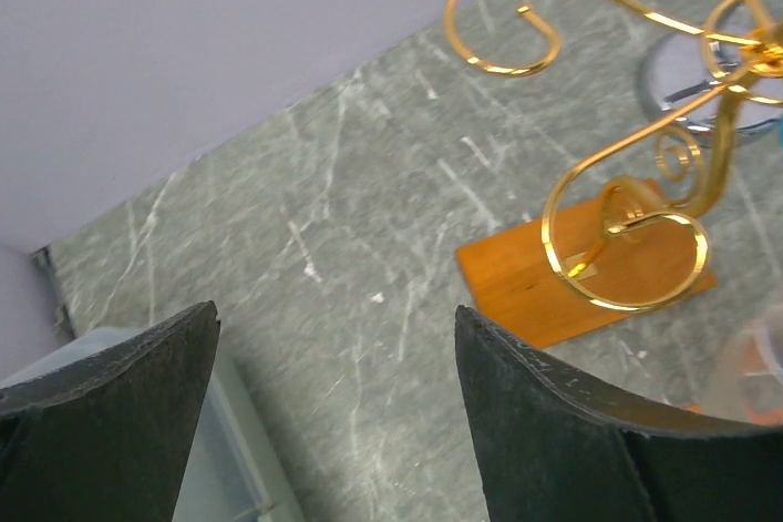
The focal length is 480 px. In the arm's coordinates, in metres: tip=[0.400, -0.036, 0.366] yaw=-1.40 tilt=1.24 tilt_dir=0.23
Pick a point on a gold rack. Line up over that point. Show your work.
Gold rack: pixel (776, 48)
Spot straight below the gripper: (406, 395)
Offset right in the picture ~ 0.169 m
Offset up in the picture ~ 0.107 m
Picture right, in the arm's axes = (cos(yaw), sin(yaw)) = (cos(-1.40), sin(-1.40)) = (0.170, -0.985)
Picture up, in the arm's axes = (-sin(yaw), cos(yaw)) = (0.985, 0.170)
Move = offset right * picture right + offset up * picture up = 0.169 * (0.170, -0.985) + 0.107 * (0.985, 0.170) = (0.134, -0.148) m
Goal = tip + move = (0.400, -0.036) + (0.134, -0.148) = (0.534, -0.184) m
Length of the move = sqrt(0.134**2 + (-0.148)**2) = 0.200 m
Already lined up (within 0.02 m)? 0.200 >= 0.02, so no
